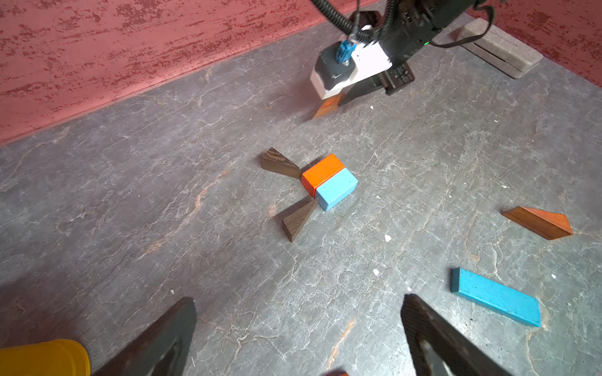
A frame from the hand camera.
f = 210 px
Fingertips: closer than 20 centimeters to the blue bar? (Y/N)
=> N.
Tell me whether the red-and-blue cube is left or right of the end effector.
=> Right.
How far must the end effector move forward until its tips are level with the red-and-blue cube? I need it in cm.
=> ~21.2 centimeters.
